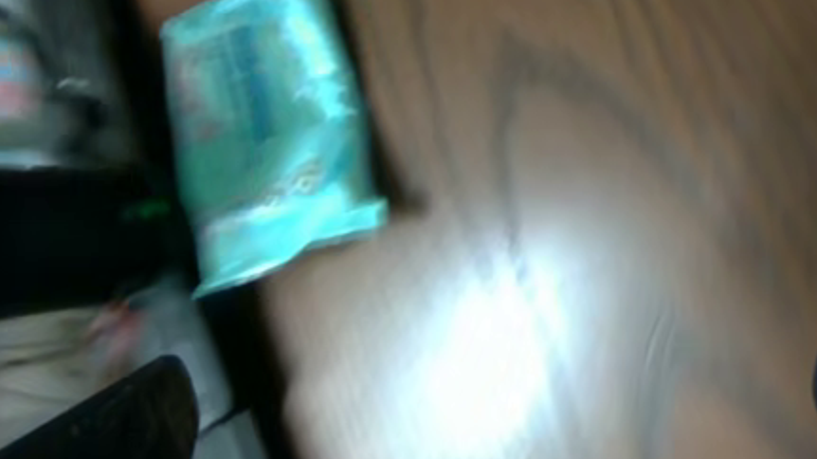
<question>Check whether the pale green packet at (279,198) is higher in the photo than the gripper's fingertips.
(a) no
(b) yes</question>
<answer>b</answer>
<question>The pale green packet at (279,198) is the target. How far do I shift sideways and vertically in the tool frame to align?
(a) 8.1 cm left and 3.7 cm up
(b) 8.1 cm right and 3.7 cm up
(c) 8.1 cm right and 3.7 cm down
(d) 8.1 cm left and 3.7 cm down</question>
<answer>d</answer>
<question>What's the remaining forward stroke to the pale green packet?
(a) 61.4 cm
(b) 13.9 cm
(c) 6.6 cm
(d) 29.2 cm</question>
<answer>b</answer>
